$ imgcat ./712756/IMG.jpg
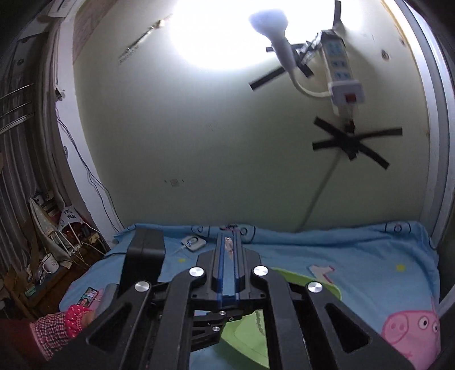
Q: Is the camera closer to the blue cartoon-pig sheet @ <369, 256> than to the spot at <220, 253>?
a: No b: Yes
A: a
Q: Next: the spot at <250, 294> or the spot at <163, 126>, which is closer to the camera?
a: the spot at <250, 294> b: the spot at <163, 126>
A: a
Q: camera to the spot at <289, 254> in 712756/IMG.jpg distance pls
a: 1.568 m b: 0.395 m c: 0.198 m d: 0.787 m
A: b
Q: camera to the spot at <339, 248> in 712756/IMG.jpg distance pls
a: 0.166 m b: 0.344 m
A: b
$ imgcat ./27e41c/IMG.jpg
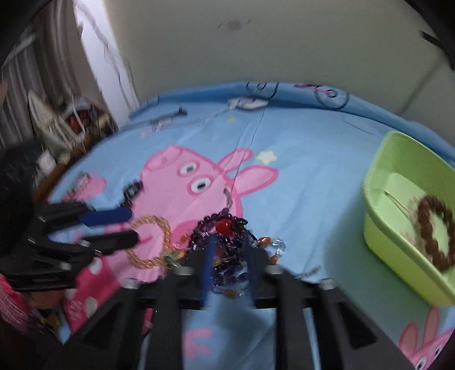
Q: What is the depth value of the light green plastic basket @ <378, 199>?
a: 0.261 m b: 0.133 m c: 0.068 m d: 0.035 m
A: b
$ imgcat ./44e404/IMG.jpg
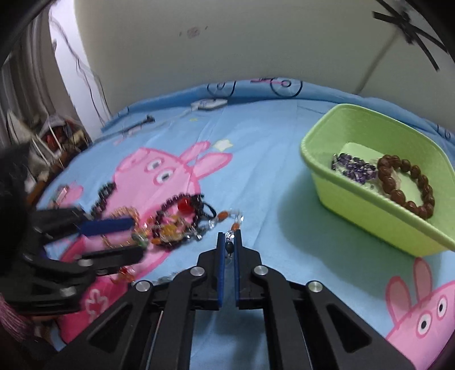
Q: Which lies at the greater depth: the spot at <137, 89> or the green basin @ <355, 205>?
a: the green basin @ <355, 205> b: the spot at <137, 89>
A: b
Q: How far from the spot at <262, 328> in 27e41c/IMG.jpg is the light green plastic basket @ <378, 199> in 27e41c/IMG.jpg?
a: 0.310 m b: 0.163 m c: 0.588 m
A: b
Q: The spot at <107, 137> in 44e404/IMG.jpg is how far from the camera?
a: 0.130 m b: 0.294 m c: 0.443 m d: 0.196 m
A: c
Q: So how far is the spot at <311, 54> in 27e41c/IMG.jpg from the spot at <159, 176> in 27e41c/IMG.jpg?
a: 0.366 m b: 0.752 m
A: a
